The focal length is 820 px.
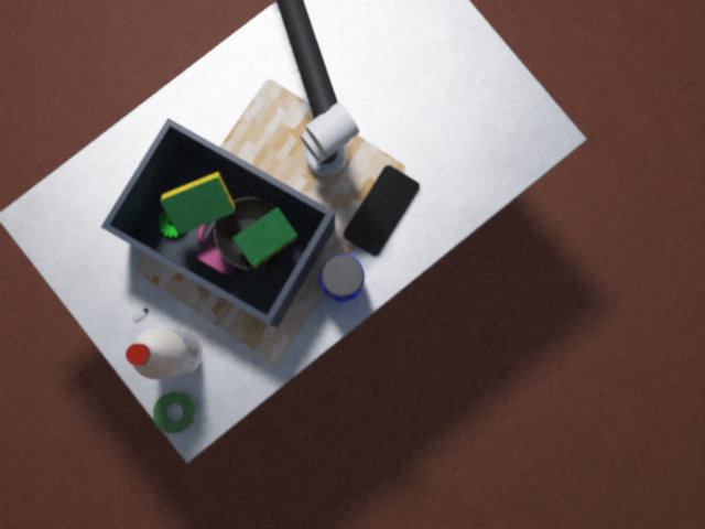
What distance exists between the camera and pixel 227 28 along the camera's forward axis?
6.890 ft

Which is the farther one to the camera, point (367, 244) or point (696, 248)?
point (696, 248)

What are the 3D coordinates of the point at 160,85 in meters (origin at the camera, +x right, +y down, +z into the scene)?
(-0.490, -0.456, 2.082)

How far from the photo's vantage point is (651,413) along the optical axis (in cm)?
201.4

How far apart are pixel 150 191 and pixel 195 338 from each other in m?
0.26

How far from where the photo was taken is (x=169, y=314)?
1.41 metres

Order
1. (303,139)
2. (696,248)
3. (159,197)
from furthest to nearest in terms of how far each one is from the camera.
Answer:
(696,248), (159,197), (303,139)

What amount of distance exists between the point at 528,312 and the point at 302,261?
945 mm

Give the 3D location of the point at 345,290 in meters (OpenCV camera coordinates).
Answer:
(-0.011, 0.041, 1.299)

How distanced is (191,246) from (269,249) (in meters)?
0.21

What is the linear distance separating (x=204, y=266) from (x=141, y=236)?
0.12 m

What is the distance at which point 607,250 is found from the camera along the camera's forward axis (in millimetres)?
2054

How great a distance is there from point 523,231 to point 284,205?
834 millimetres

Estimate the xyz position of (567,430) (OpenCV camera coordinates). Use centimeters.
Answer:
(52.9, 40.7, 200.7)

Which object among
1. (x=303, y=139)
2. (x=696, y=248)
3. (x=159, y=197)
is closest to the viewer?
(x=303, y=139)

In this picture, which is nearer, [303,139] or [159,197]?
[303,139]

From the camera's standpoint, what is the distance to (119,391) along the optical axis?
200.1 centimetres

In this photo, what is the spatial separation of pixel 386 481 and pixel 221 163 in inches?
38.66

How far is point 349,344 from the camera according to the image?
2021 mm

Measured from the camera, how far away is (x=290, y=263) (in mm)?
1419

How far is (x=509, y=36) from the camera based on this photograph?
2.11 m

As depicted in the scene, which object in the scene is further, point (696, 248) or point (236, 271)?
point (696, 248)

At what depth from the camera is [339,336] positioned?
1411mm
